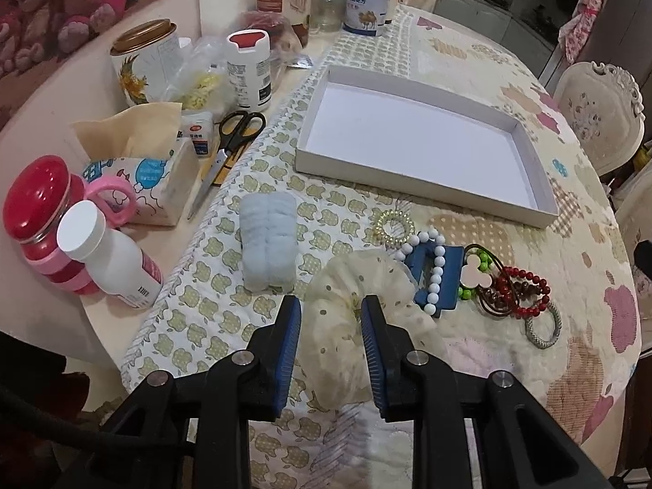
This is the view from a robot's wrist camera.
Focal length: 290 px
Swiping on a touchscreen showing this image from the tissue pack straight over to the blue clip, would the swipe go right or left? right
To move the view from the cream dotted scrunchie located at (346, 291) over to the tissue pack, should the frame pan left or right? left
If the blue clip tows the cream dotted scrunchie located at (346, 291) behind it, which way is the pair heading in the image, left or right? right
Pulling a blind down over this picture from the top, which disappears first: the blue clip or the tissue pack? the tissue pack
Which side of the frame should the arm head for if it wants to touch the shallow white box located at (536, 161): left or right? right
